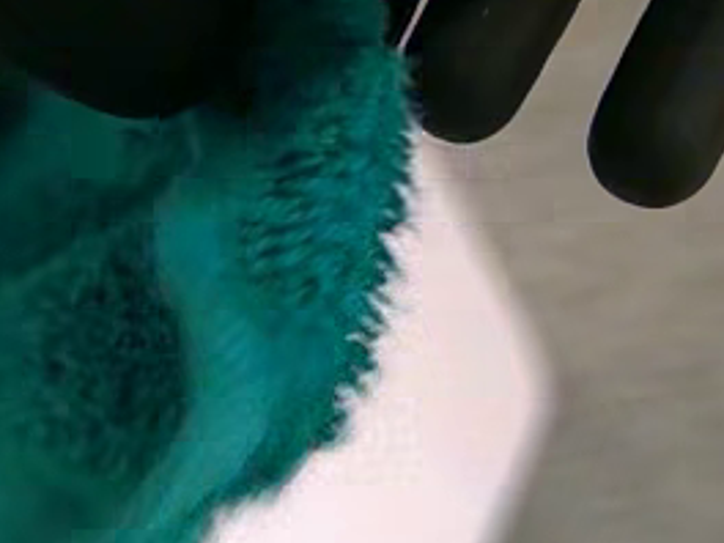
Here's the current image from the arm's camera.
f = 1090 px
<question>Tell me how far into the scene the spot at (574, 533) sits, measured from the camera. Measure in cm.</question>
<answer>84.3 cm</answer>
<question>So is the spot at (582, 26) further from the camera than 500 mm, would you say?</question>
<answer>Yep</answer>
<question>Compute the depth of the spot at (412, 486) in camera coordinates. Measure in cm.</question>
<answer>58.2 cm</answer>
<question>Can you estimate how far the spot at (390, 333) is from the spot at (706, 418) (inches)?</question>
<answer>10.7 in</answer>
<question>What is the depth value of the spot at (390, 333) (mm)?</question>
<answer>618 mm</answer>
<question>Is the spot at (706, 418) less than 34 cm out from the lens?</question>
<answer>Nope</answer>
